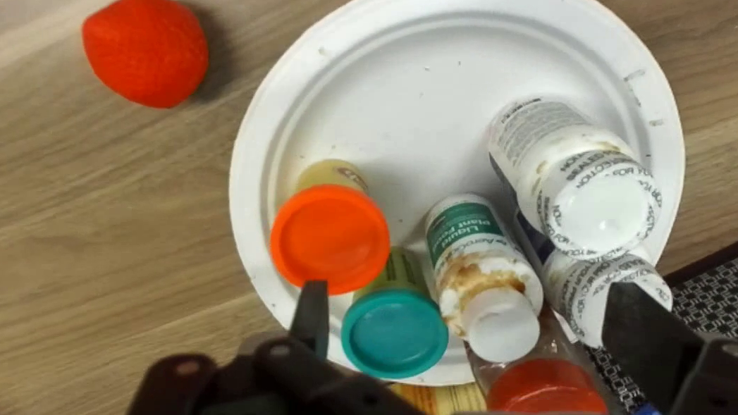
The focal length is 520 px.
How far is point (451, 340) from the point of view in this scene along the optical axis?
0.983 feet

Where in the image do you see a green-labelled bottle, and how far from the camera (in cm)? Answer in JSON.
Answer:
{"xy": [474, 254], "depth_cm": 21.4}

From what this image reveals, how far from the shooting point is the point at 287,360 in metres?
0.11

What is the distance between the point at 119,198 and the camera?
0.871ft

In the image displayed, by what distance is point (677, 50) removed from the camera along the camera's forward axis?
0.791 feet

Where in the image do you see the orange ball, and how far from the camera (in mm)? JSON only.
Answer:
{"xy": [146, 50], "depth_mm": 194}

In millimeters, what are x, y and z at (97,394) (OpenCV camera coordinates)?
(-171, 118, 323)

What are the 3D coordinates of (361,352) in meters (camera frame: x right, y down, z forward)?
(-0.004, 0.068, 0.240)

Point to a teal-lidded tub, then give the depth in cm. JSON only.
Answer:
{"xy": [395, 334], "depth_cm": 23.4}

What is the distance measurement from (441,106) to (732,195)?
0.17m

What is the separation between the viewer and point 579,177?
0.584ft

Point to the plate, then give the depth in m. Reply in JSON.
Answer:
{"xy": [426, 91], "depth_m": 0.244}

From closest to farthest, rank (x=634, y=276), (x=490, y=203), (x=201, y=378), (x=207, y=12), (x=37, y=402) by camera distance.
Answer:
(x=201, y=378), (x=634, y=276), (x=207, y=12), (x=490, y=203), (x=37, y=402)

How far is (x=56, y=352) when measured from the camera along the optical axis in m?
0.31

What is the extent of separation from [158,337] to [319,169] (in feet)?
0.50

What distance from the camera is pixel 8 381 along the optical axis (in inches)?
12.45

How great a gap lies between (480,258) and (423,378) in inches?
4.80

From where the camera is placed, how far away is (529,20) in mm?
217

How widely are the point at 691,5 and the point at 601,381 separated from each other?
18.3 cm

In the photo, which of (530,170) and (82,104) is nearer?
(530,170)

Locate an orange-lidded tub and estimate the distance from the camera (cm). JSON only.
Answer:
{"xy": [330, 239], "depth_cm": 21.7}
